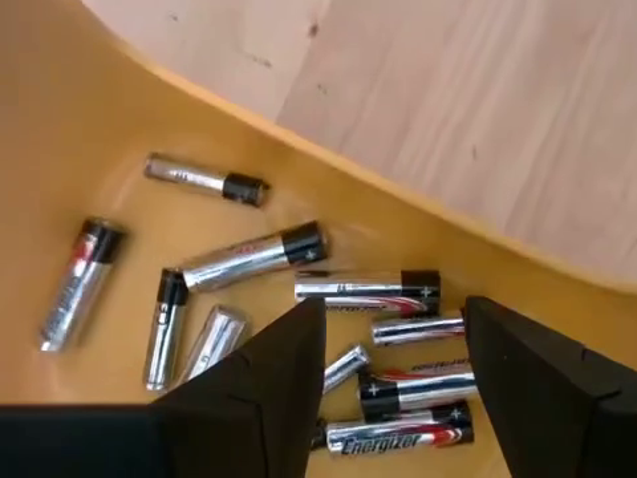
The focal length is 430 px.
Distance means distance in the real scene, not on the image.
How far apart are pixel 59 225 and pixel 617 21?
214 mm

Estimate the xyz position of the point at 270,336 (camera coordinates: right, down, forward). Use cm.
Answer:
(-0.9, 1.8, 8.3)

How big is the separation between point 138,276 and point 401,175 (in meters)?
0.105

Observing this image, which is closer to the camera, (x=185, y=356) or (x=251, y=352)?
(x=251, y=352)

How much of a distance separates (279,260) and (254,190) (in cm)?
2.7

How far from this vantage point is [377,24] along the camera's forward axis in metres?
0.159

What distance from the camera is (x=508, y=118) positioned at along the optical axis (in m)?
0.151

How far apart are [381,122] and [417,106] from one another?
0.014m

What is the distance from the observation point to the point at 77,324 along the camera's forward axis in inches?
6.59

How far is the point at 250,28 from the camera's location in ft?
0.545

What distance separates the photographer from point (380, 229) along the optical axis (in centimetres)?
15.6

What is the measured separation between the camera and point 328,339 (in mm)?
157

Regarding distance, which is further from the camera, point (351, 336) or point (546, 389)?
point (351, 336)

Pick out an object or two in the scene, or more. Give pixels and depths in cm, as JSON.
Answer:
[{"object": "legible Energizer label", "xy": [394, 441], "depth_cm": 14.8}]

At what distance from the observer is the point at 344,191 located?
158mm

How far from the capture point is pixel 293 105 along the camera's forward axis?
16.3 cm

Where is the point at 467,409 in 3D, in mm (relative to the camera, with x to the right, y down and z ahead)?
(53, 60, 146)

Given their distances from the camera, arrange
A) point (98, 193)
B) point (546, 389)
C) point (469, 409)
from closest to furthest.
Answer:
point (546, 389)
point (469, 409)
point (98, 193)
